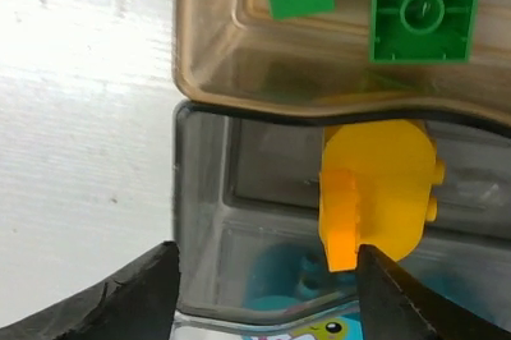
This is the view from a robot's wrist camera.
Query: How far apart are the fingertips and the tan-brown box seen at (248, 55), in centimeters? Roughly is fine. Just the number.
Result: 7
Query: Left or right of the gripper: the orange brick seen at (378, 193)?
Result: right
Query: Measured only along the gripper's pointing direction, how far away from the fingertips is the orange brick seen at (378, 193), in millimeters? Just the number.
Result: 33
